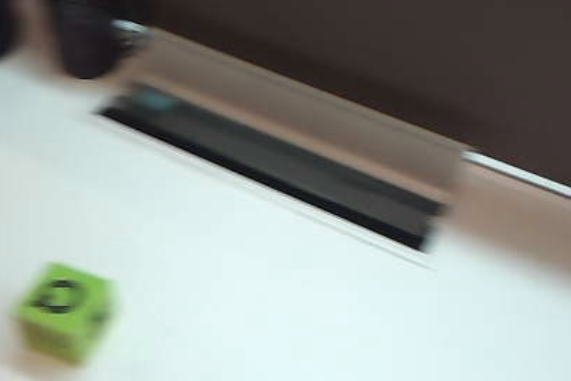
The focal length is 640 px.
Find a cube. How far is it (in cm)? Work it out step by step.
Pixel: (64, 315)
Edges: (48, 353), (81, 271)
Size in pixels = sqrt((81 - 48)^2 + (353 - 271)^2) = 88 px
True size: about 6.5 cm
Distance from the camera = focal length * true size / size in pixels = 640 * 6.5 / 88 = 47.3 cm
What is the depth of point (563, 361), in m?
0.531
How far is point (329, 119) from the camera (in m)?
0.660
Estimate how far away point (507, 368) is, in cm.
52.2
